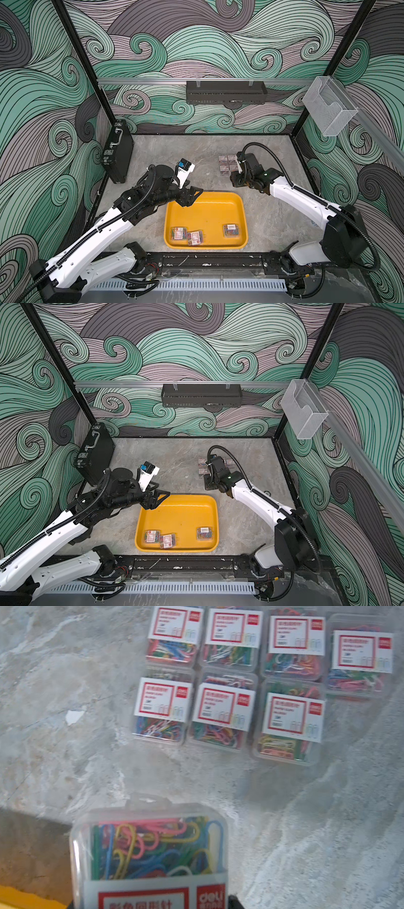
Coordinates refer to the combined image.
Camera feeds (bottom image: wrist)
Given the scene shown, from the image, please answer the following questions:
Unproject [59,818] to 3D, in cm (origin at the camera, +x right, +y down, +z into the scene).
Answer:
(-14.0, 5.6, 21.4)

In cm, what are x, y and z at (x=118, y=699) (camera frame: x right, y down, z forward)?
(-8.8, -5.7, 24.8)

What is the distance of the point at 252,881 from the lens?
225 mm

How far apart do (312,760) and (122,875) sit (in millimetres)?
202

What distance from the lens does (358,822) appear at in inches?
9.74

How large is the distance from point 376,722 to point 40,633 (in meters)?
0.358

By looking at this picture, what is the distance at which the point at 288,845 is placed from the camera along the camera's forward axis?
0.236 m

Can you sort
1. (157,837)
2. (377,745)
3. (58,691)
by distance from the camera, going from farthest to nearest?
1. (377,745)
2. (58,691)
3. (157,837)

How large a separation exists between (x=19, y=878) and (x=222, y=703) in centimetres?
24.6

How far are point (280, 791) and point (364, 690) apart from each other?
10.9 centimetres

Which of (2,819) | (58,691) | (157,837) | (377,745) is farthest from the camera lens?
(377,745)

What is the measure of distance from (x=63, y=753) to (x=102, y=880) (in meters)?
0.197

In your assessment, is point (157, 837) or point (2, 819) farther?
point (2, 819)

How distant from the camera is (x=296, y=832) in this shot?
0.239m

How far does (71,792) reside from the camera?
222 millimetres

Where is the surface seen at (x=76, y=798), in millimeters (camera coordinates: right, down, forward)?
(-124, 38, 221)

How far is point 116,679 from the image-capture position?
25.2 centimetres

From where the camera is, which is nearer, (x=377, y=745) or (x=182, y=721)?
(x=182, y=721)

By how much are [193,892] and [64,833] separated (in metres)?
0.188

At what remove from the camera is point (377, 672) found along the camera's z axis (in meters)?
0.252

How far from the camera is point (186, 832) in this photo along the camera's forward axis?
0.081m

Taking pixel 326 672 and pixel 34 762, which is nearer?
pixel 34 762

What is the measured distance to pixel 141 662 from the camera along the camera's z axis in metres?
0.259
